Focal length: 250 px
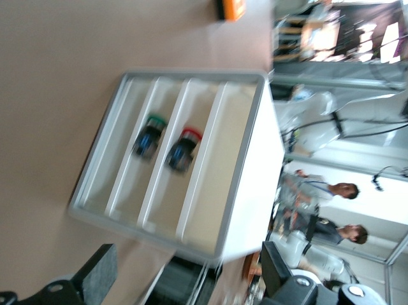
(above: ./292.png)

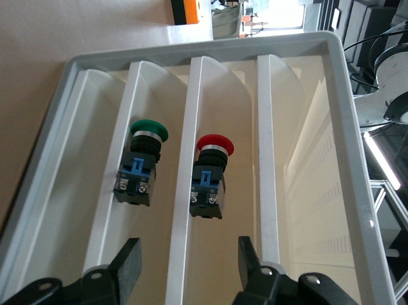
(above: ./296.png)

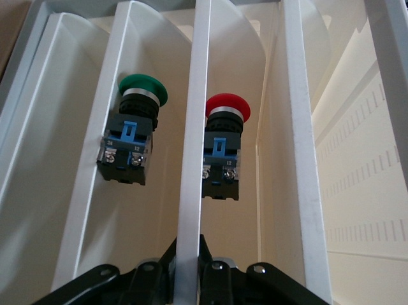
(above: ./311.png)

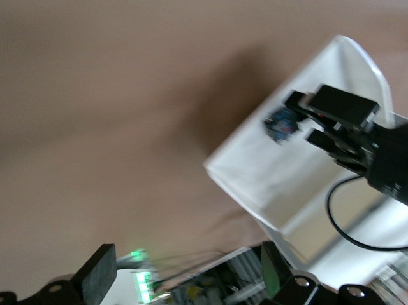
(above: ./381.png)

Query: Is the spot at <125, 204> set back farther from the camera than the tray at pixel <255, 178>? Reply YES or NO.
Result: YES.
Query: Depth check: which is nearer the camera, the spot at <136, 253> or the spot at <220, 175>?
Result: The spot at <220, 175>.
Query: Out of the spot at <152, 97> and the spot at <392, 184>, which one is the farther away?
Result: The spot at <152, 97>.
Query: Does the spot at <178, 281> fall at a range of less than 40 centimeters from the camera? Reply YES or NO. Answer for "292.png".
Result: NO.
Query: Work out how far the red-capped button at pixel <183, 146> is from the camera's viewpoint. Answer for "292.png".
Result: Roughly 41.1 centimeters.
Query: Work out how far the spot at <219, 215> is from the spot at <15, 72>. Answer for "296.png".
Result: Roughly 21.8 centimeters.
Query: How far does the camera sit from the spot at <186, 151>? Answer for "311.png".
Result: Roughly 14.5 centimeters.
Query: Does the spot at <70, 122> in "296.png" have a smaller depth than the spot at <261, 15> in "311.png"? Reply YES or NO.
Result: NO.
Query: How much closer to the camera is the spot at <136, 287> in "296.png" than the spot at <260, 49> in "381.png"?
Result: 22.1 centimeters.
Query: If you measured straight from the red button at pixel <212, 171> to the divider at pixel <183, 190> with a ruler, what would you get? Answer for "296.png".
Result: Roughly 3.3 centimeters.
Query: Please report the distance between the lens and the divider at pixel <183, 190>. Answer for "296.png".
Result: Roughly 19.5 centimeters.
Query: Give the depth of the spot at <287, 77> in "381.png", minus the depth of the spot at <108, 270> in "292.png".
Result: 36.7 centimeters.
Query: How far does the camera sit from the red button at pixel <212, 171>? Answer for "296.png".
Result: Roughly 21.4 centimeters.
